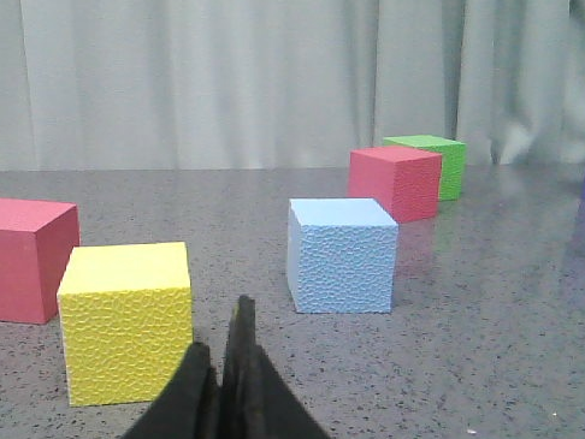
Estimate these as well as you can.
Q: Before I do anything, I need to know how wide the yellow cube at (128, 321) is. No need to be exact.
A: 6 cm
Q: Need the farther of the yellow cube at (128, 321) and the red cube at (9, 256) from the camera.
A: the red cube
Q: What distance separates the yellow cube at (128, 321) from the red cube at (9, 256)? No need to be exact.
A: 12 cm
